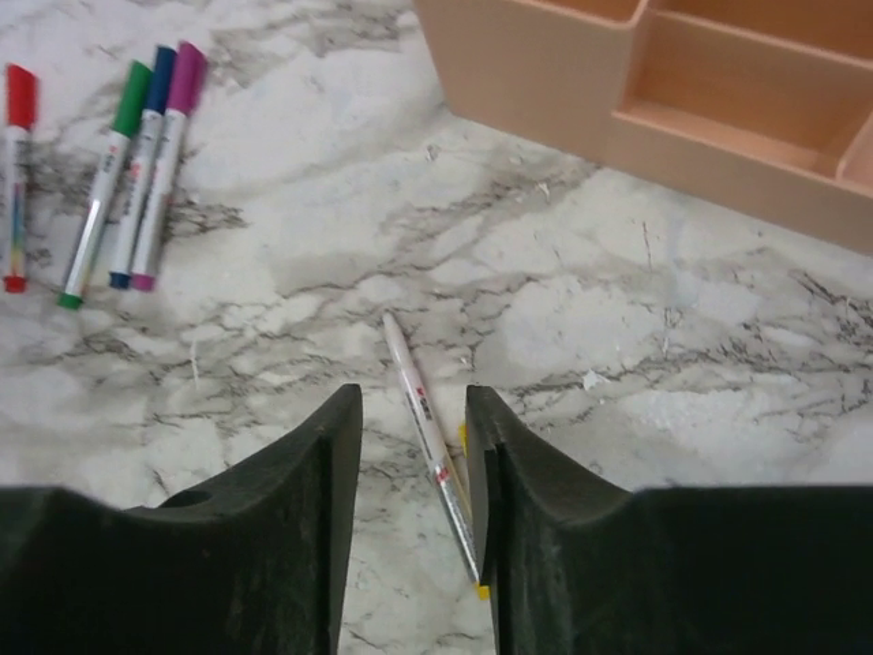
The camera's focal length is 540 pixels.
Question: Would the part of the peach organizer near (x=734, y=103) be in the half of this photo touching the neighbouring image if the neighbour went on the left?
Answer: No

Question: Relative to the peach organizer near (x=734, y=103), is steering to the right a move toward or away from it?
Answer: Toward

